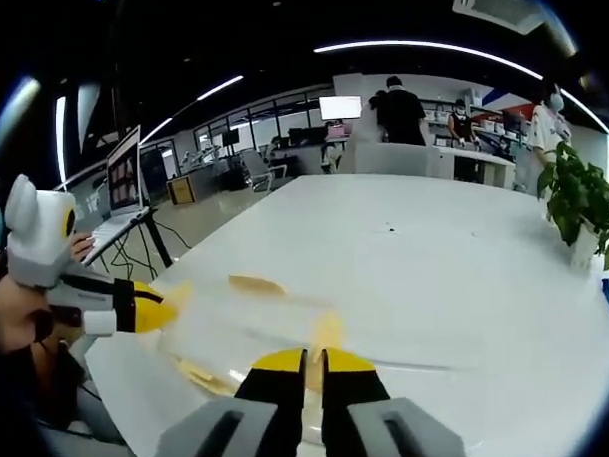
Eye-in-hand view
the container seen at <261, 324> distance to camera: 0.24 metres
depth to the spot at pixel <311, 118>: 4.28 metres
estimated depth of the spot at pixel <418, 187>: 0.74 metres
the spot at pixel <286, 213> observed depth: 0.65 metres
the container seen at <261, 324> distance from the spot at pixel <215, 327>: 0.07 metres
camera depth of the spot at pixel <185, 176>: 3.91 metres
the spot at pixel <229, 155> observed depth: 4.34 metres
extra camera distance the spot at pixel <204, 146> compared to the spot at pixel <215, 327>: 4.82 metres
